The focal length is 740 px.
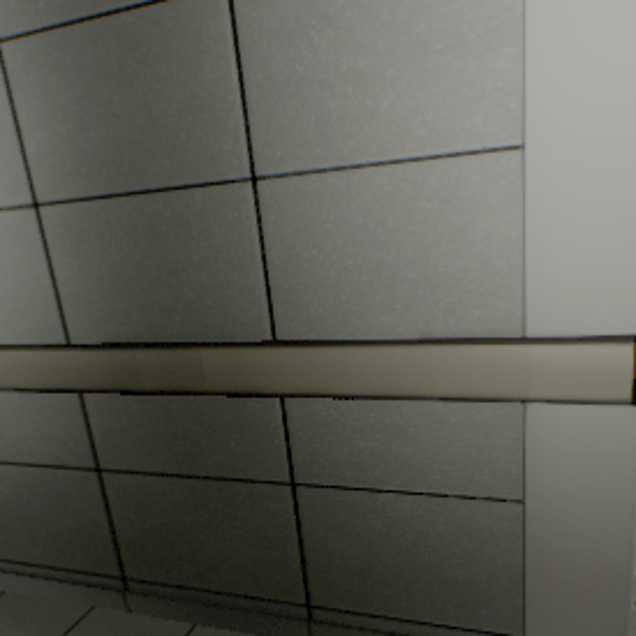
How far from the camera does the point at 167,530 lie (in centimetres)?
268

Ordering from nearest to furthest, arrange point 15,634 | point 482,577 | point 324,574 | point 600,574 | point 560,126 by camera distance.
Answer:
point 560,126 → point 600,574 → point 482,577 → point 324,574 → point 15,634

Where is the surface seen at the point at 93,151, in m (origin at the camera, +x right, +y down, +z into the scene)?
(-0.71, -0.50, 2.38)

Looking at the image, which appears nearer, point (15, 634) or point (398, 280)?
point (398, 280)

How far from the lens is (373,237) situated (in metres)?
2.13

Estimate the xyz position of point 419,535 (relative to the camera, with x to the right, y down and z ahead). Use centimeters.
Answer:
(32, 70, 230)

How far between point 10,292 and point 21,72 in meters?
0.73

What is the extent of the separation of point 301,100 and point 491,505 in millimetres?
1269

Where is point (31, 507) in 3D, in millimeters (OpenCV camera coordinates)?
(-1198, 795, 2915)

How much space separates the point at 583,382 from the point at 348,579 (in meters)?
1.04

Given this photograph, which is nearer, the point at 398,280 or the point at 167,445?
the point at 398,280

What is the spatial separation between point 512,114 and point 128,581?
7.11ft

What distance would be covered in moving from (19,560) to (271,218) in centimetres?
195

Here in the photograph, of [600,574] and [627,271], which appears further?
[600,574]

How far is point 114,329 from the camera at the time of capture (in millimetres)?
2528

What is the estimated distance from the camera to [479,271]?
205 centimetres

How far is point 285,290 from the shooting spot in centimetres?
226

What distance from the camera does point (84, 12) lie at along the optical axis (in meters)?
2.28

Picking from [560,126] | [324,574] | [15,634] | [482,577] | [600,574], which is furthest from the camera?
[15,634]

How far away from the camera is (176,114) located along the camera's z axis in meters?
2.25

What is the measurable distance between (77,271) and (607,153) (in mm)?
1639

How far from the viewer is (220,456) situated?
8.22 feet

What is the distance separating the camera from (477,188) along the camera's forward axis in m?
2.01
